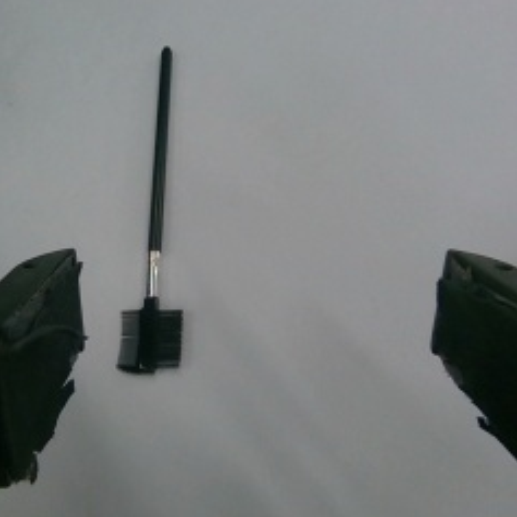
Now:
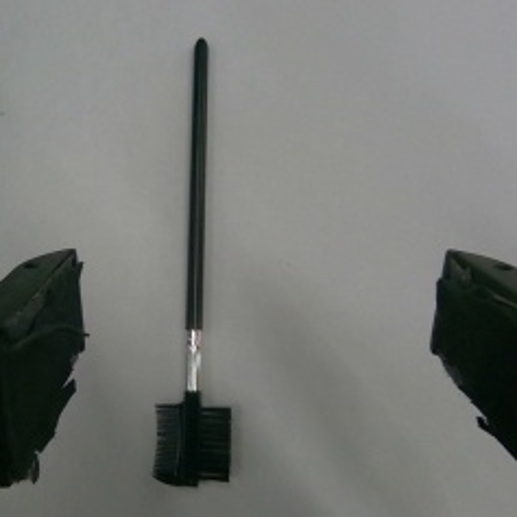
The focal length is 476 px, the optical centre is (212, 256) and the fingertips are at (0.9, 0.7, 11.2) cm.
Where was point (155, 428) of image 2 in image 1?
[120, 330]
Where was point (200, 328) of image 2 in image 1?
[159, 249]
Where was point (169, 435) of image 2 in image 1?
[131, 334]
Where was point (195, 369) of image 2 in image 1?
[153, 280]
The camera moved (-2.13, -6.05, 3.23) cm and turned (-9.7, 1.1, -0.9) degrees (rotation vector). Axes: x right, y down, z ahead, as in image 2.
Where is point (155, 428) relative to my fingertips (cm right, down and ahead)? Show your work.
In image 1: (120, 330)
Lens distortion: small
With the camera's turn undone = (120, 330) rotated by (9.7, -1.1, 0.9) degrees = (111, 247)
Shift in y = 247 − 428 = -181 px
Pixels from centre = 247 − 256 = -9 px
Depth = (focal length × move down − pixels from centre × move ahead) / shift = (476 × (-6.05) − (-9) × 3.23) / (-181) = (-2879.8 − (-29.07)) / (-181) = -2850.73 / (-181) = 15.7 cm
Right of the camera = (x − centre x) × depth / focal length = (155 − 212) × 15.7 / 476 = -1.9 cm
Down from the camera = (y − centre y) × depth / focal length = (428 − 256) × 15.7 / 476 = 5.7 cm
Offset = (right, down, depth) − fingertips = (-1.9, 5.7, 15.7) − (0.9, 0.7, 11.2) = (-2.8, 5.0, 4.5) cm
Between the fingers? no
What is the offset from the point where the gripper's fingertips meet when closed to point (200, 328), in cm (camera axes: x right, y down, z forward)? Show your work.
In image 1: (159, 249)
Lens distortion: small
With the camera's turn undone = (159, 249) rotated by (9.7, -1.1, 0.9) degrees = (149, 166)
Shift in y = 166 − 328 = -162 px
Pixels from centre = 166 − 256 = -90 px
Depth = (focal length × move down − pixels from centre × move ahead) / shift = (476 × (-6.05) − (-90) × 3.23) / (-162) = (-2879.8 − (-290.7)) / (-162) = -2589.1 / (-162) = 16.0 cm
Right of the camera = (x − centre x) × depth / focal length = (200 − 212) × 16.0 / 476 = -0.4 cm
Down from the camera = (y − centre y) × depth / focal length = (328 − 256) × 16.0 / 476 = 2.4 cm
Offset = (right, down, depth) − fingertips = (-0.4, 2.4, 16.0) − (0.9, 0.7, 11.2) = (-1.3, 1.7, 4.8) cm
Between the fingers? no
